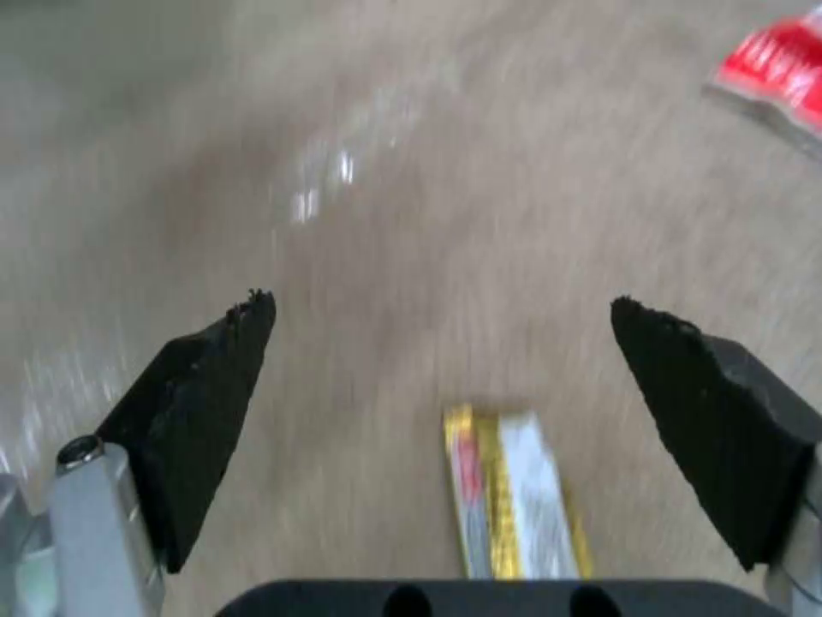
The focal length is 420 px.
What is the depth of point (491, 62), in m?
0.469
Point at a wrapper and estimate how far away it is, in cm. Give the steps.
Location: (513, 498)
Edge pixels: (454, 502), (561, 485)
Size in pixels = √((561 − 454)² + (502 − 485)²) = 108 px
Physical size ≈ 6.1 cm
Distance from the camera = focal length × physical size / size in pixels = 420 × 6.1 / 108 = 23.7 cm
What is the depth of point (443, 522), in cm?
23.9
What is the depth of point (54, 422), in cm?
25.4
